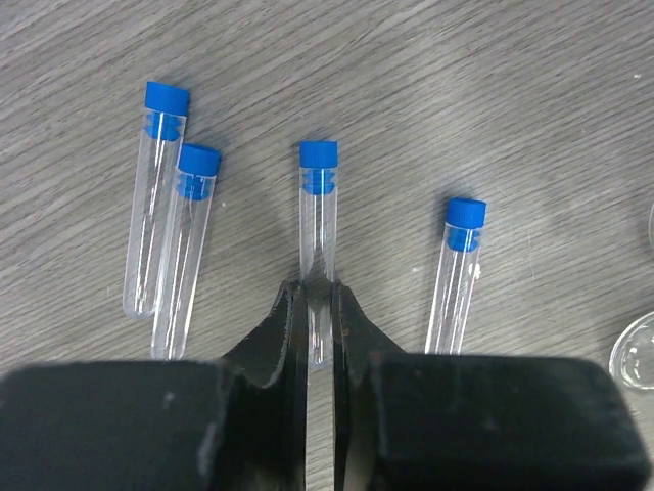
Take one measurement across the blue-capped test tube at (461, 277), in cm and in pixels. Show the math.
True size ≈ 1.4 cm
Edges: (437, 274), (474, 280)
Size in pixels = √((474 - 437)² + (280 - 274)²) = 37 px
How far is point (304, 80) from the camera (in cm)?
13.3
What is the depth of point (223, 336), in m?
0.159
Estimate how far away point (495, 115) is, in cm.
13.5
